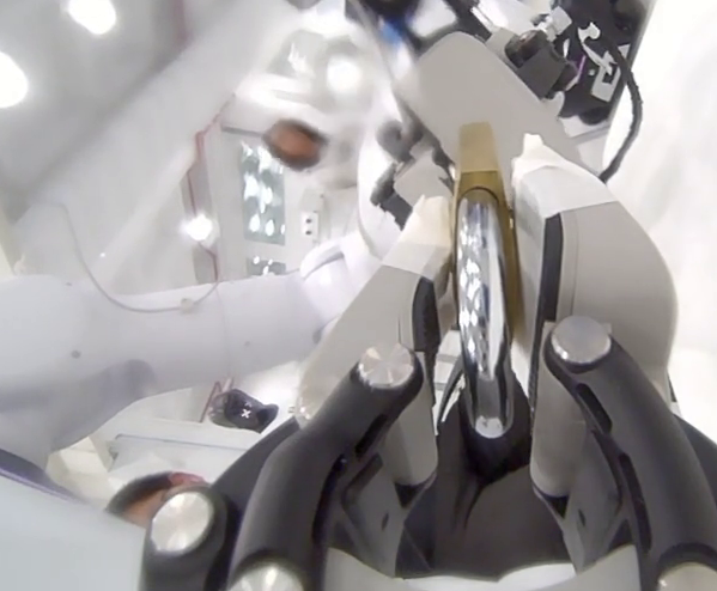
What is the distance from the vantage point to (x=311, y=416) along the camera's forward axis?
8.9 cm

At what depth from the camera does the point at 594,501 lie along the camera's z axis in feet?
0.27

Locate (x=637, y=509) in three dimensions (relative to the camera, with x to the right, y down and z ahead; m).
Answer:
(0.033, 0.027, 0.068)

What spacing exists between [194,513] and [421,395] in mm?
33

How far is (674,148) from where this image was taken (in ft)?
1.20

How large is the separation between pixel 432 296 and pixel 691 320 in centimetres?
28.6

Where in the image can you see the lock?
(475, 159)

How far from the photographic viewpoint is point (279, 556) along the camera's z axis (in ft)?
0.23

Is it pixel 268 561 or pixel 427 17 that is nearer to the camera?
pixel 268 561

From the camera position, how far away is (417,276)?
10.3cm

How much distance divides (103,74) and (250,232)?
6.029 feet

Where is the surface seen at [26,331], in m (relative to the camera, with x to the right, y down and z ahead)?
(-0.242, 0.024, 0.490)

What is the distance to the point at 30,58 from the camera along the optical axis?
13.298ft

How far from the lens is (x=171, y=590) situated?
76mm

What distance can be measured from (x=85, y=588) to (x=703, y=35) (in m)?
0.50

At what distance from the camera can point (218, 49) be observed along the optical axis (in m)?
5.17
